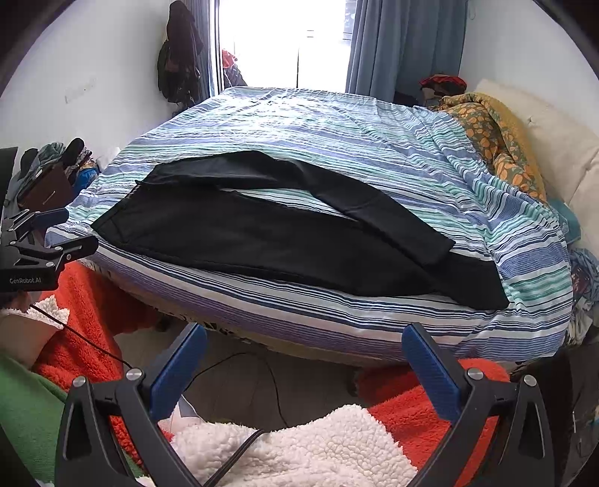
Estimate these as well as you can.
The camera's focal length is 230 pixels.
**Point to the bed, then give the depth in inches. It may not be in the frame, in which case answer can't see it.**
<337, 330>, 12.7 inches

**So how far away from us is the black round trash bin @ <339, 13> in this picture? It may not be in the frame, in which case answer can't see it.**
can't see it

